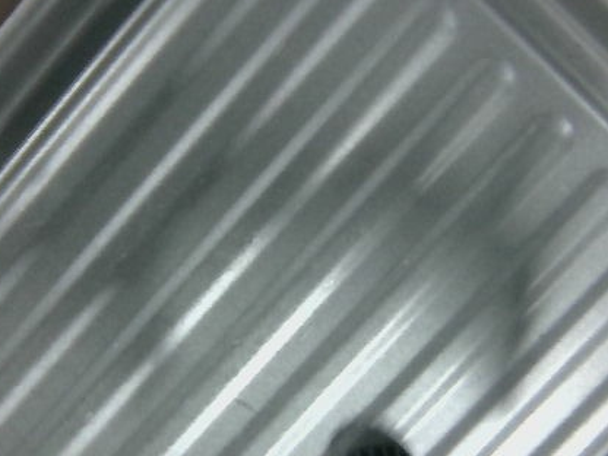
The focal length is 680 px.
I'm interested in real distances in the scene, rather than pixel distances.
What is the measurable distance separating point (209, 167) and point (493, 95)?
0.070m

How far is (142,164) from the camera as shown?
0.542ft

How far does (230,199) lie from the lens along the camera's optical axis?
0.165 m

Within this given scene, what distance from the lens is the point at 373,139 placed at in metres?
0.162

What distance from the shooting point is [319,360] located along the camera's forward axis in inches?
6.64

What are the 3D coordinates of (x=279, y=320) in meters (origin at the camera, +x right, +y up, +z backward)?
(-0.006, -0.023, -0.168)

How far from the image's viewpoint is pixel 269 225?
0.165 meters

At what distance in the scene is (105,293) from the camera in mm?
169

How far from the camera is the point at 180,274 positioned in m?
0.168

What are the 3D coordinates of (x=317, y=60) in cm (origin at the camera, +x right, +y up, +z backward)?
(0.3, 4.0, -16.0)

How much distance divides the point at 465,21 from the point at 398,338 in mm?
78

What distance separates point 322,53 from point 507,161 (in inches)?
2.02

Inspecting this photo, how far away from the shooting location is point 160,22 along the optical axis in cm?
16.1

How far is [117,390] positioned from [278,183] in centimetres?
6.6

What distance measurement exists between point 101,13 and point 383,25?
6.6 centimetres

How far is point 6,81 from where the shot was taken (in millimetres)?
165

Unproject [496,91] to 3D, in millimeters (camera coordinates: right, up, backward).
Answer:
(46, 33, -159)
